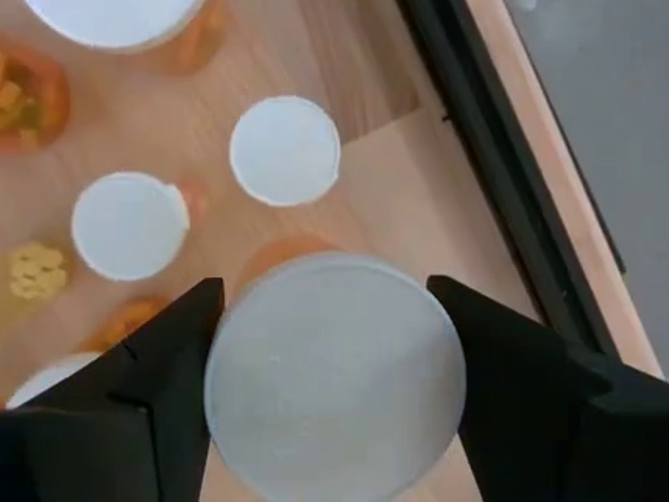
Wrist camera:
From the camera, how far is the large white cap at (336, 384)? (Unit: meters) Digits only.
0.081
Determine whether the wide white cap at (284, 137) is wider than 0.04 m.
no
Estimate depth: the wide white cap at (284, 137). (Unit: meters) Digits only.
0.121
